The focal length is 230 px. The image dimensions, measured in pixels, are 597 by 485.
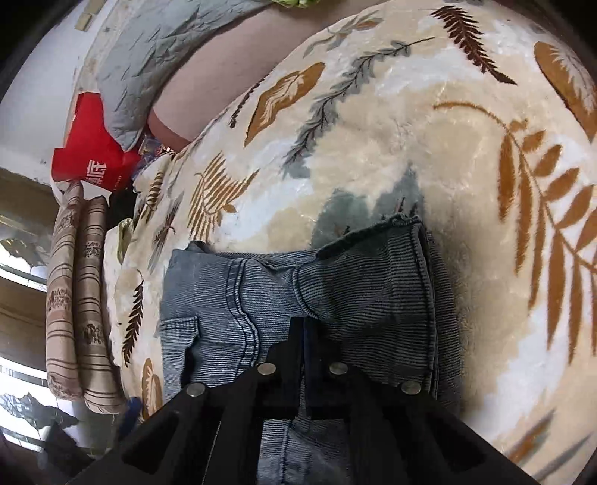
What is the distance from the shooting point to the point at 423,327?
0.086 metres

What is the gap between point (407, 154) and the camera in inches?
4.58

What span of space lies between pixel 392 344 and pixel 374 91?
18.0cm

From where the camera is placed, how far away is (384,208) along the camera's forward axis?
0.133m

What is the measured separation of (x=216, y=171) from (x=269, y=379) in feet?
1.008

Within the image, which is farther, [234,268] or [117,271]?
[117,271]

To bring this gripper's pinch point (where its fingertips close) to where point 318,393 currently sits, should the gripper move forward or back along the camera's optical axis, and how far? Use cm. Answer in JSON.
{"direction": "back", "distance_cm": 6.2}

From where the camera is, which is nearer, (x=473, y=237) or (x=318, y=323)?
(x=473, y=237)

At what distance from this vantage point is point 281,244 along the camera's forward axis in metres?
0.174

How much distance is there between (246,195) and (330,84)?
15.6 centimetres

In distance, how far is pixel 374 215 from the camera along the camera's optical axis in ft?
0.451

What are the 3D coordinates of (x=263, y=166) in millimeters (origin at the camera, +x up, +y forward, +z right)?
(101, 225, -42)

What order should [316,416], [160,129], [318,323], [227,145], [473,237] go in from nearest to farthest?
[316,416]
[473,237]
[318,323]
[227,145]
[160,129]

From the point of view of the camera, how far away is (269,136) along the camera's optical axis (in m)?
0.237

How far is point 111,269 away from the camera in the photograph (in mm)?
516

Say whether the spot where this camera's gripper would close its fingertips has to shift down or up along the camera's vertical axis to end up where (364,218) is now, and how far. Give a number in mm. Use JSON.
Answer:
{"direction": "up", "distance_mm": 64}

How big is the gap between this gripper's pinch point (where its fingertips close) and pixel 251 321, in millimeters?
34

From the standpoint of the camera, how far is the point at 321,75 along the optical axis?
0.216 metres

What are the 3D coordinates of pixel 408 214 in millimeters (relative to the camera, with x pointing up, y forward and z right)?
(27, 118, 59)

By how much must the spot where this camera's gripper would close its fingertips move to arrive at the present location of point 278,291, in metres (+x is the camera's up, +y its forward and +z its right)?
(0.020, 0.001, -0.015)

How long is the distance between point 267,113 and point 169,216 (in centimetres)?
25.8

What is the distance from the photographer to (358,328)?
0.348 ft

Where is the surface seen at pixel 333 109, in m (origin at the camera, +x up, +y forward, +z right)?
(0.143, 0.180, 0.029)

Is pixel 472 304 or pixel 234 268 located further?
pixel 234 268

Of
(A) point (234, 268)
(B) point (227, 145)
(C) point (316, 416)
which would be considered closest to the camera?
(C) point (316, 416)

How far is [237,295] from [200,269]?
0.161ft

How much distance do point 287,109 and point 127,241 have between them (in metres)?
0.624
